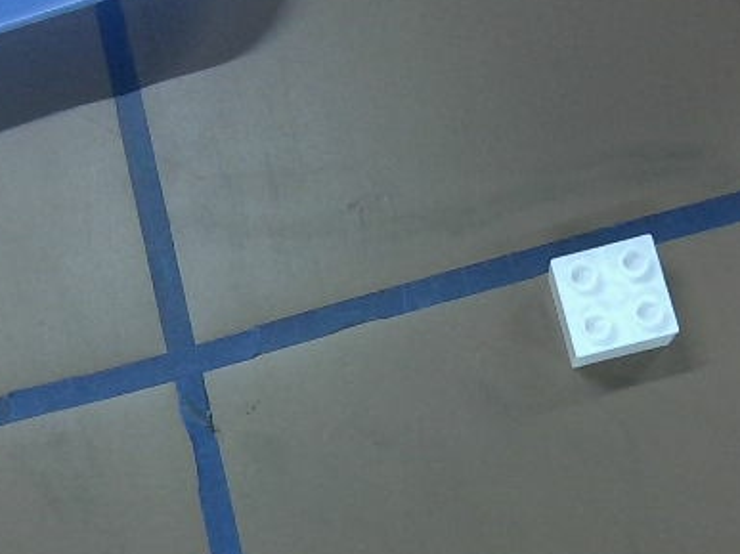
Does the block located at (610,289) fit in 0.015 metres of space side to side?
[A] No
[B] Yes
A

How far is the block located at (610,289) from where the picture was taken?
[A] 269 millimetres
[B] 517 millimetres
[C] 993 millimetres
A

